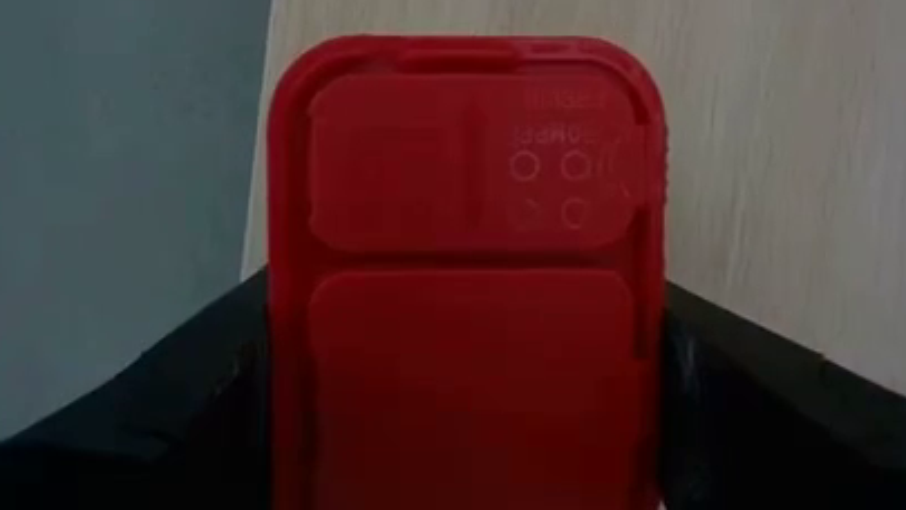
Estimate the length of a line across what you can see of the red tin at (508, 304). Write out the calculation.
Physical size: about 4.7 cm
Edge pixels: (267, 304), (663, 304)
Apparent size = 663 - 267 = 396 px
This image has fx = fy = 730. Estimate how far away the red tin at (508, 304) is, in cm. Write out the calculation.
Distance from the camera = focal length * physical size / apparent size = 730 * 4.7 / 396 = 8.7 cm
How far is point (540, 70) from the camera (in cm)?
8.5
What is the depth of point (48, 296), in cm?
116.9
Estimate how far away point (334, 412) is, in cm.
8.5
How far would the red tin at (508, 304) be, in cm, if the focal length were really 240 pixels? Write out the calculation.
Distance from the camera = focal length * physical size / apparent size = 240 * 4.7 / 396 = 2.8 cm
